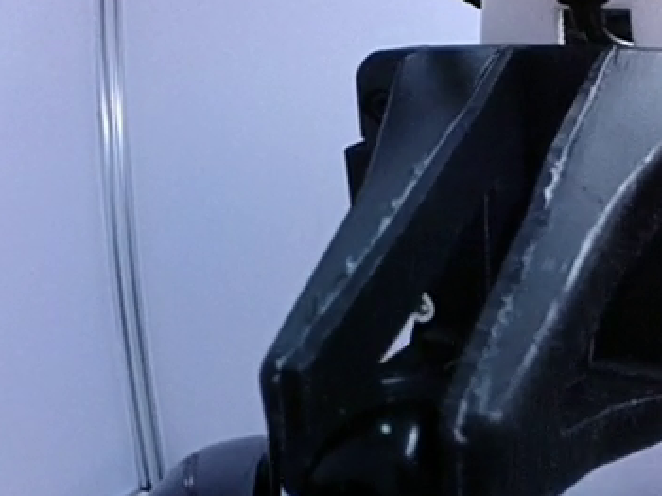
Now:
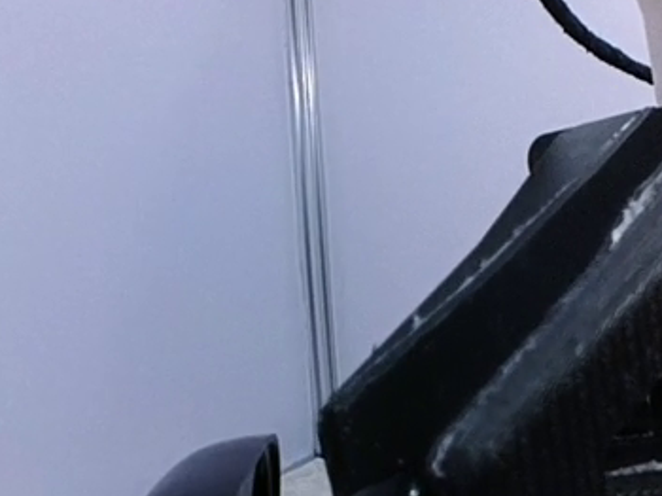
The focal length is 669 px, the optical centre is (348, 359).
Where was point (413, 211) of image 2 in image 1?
[221, 238]
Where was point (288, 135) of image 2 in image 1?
[97, 167]
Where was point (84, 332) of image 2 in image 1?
out of view
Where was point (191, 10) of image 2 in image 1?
[2, 43]
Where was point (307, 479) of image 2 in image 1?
out of view
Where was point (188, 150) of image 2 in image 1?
out of view
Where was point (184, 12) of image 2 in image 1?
out of view
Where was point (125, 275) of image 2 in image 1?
out of view
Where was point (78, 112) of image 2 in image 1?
out of view
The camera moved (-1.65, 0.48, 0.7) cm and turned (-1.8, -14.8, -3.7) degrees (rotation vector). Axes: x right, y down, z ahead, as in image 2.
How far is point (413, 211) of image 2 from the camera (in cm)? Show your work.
Match in image 1: (221, 238)
Lens distortion: small
With the camera's turn undone = (221, 238) rotated by (1.8, 14.8, 3.7) degrees = (404, 216)
Parallax in x = 404 - 413 = -9 px, too small to triangulate
Estimated depth ~ 86.2 cm
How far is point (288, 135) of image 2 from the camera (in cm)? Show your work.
Match in image 1: (97, 167)
Lens distortion: too large to triangulate
Estimated depth ~ 90.4 cm
